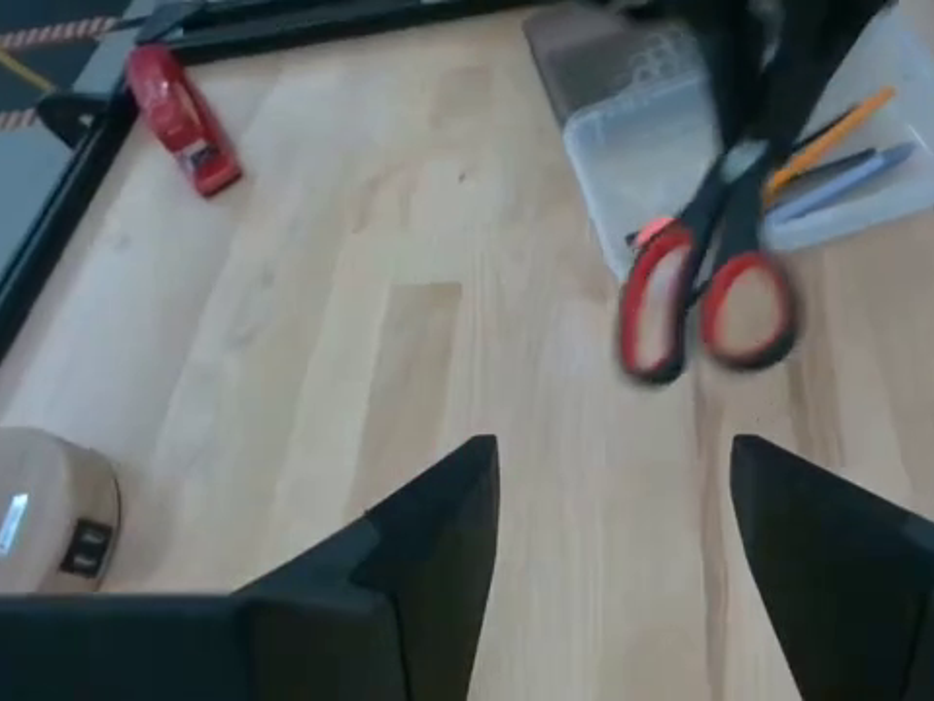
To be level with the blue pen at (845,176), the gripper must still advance 28 centimeters.
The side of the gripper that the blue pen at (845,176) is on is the right.
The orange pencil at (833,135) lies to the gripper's right.
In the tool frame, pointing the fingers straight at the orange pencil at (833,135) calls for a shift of 15 centimeters to the right and 5 centimeters up.
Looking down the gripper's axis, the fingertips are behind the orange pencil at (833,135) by 30 centimeters.
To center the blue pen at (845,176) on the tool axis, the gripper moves 15 centimeters to the right and 3 centimeters up.
